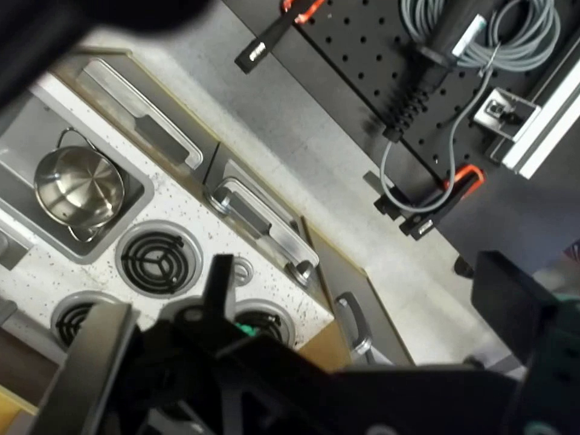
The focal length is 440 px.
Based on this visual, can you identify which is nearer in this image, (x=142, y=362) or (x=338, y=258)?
(x=142, y=362)

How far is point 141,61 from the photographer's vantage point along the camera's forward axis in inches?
44.61

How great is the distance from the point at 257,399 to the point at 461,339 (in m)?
1.545

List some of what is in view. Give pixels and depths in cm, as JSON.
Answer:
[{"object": "pot", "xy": [78, 188], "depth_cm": 64.1}]

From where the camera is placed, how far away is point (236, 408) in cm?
9.6

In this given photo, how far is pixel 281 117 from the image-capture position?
1.201 meters

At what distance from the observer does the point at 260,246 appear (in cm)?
72.4

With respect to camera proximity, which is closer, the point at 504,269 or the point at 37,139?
the point at 504,269

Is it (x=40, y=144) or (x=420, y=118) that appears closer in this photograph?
(x=420, y=118)

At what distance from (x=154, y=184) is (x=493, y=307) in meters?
0.565

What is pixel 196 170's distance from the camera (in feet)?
2.552

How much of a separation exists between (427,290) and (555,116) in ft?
3.280

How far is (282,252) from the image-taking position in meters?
0.773

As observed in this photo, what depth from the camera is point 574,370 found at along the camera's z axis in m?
0.087

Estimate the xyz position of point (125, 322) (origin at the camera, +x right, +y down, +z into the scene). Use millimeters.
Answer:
(-40, 26, 108)

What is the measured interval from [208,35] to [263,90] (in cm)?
19.5

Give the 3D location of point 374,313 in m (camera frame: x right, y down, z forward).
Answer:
(0.187, 0.213, 0.983)

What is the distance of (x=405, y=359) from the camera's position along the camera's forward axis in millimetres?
866
